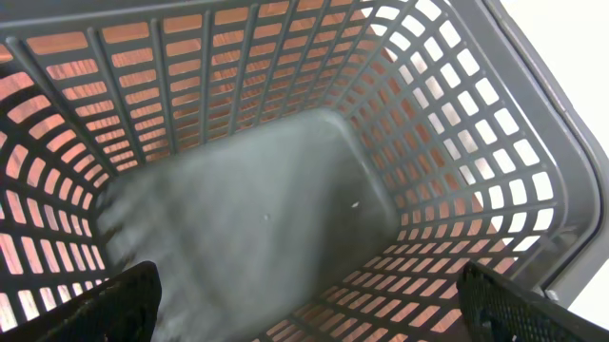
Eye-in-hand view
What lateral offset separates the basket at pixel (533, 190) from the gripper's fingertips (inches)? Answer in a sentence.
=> The lateral offset of the basket at pixel (533, 190) from the gripper fingertips is 8 in to the right.
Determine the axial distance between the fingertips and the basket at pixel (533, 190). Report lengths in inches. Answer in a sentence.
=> Looking down the gripper's axis, the fingertips are behind the basket at pixel (533, 190) by 7 in.
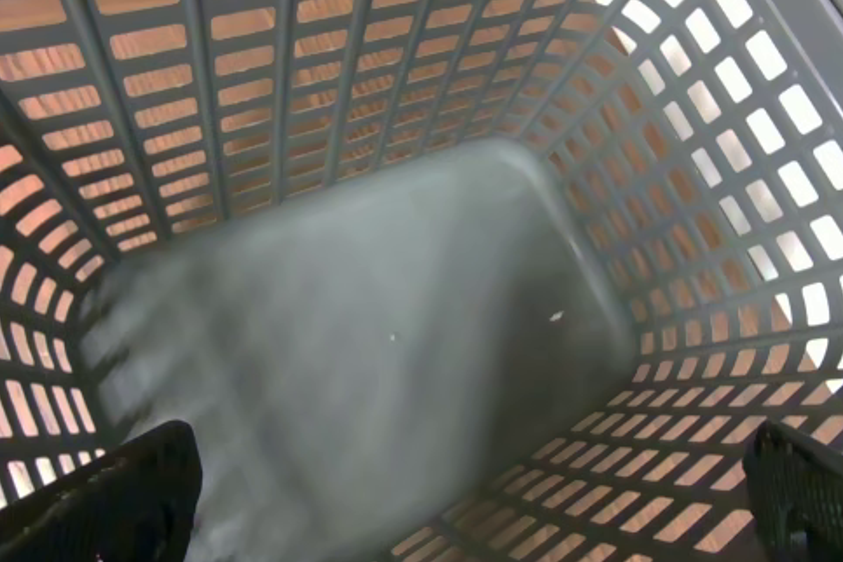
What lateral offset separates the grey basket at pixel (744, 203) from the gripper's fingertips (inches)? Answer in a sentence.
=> The lateral offset of the grey basket at pixel (744, 203) from the gripper fingertips is 7 in to the right.
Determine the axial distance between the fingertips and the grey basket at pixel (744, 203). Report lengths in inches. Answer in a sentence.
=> Looking down the gripper's axis, the fingertips are behind the grey basket at pixel (744, 203) by 10 in.
